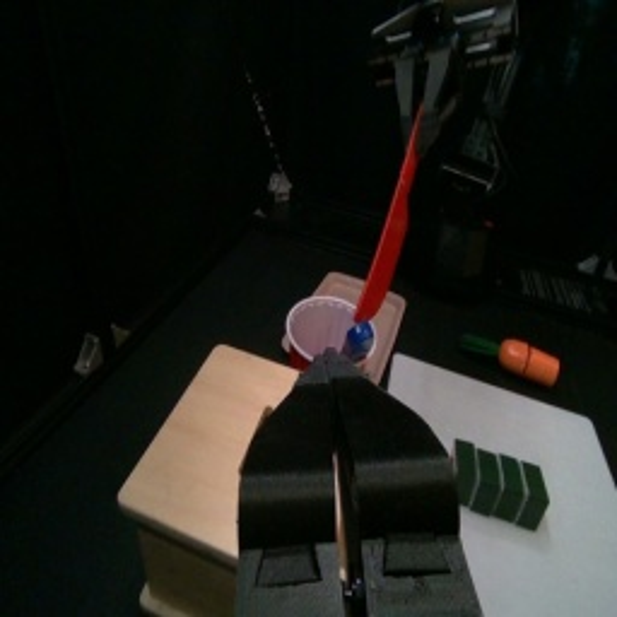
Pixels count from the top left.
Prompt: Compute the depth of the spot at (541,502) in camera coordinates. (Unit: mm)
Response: 354 millimeters.

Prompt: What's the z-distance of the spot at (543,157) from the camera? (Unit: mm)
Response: 790 millimeters.

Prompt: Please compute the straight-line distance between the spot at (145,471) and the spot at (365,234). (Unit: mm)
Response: 646 millimeters.

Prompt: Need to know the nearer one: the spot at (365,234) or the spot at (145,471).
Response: The spot at (145,471).

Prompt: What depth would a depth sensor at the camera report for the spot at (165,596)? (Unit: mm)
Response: 288 millimeters.

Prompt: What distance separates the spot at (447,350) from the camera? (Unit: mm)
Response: 564 millimeters.

